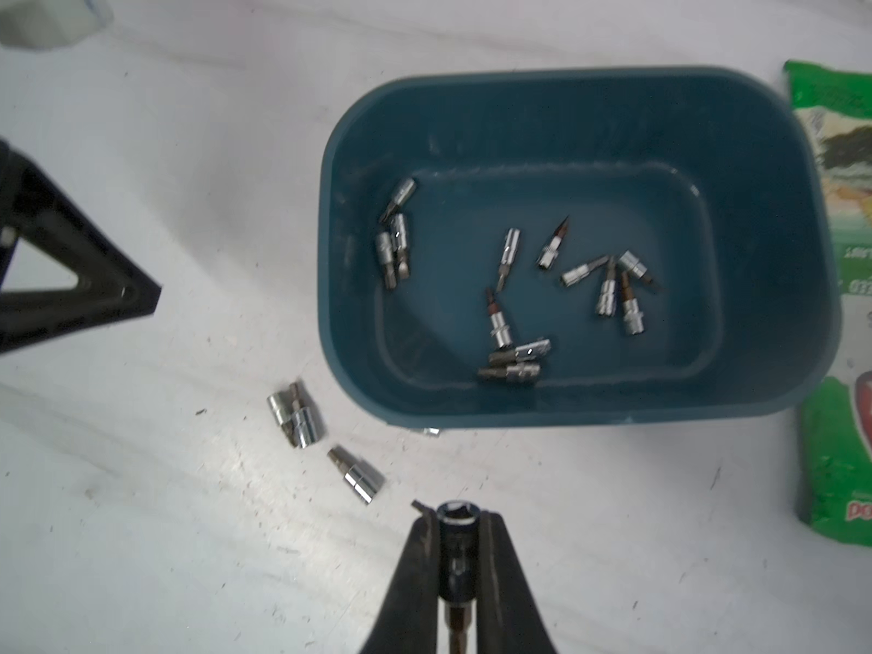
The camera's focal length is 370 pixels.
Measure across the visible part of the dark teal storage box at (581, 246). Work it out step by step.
Physical span: about 24.2 cm
Endpoints: (319, 255), (828, 239)
Span in the image = sqrt((828 - 319)^2 + (255 - 239)^2) = 509 px
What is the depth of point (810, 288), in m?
0.182
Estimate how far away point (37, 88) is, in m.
0.254
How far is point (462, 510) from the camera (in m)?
0.091
